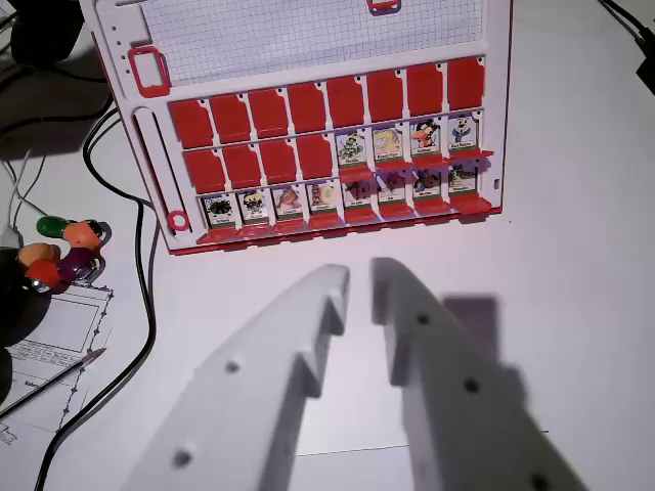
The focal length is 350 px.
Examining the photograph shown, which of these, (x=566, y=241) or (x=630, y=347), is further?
(x=566, y=241)

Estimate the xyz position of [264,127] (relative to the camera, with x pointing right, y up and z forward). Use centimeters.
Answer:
(-5.2, 8.5, 28.8)

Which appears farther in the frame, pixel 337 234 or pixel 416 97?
pixel 337 234

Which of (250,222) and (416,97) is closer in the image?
(416,97)

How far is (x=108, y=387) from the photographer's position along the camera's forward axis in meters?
0.289

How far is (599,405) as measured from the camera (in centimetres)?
25.9

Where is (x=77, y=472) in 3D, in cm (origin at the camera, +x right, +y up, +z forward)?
(-19.6, -18.7, 27.2)

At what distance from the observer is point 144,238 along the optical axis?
346 mm

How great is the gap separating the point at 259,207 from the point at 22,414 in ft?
0.867

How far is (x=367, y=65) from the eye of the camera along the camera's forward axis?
0.273 m

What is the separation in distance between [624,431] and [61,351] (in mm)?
452

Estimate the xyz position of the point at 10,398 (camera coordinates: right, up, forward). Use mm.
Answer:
(-272, -143, 298)

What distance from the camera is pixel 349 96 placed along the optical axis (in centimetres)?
28.0

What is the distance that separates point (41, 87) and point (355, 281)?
462 millimetres

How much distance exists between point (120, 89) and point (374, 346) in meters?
0.285

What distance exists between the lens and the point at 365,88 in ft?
0.915

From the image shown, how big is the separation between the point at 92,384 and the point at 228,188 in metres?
0.200

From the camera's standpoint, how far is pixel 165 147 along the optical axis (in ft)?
0.966

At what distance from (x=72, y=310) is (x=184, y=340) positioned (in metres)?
0.114

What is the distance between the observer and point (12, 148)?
407 millimetres

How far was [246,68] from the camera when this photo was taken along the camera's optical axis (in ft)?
0.890
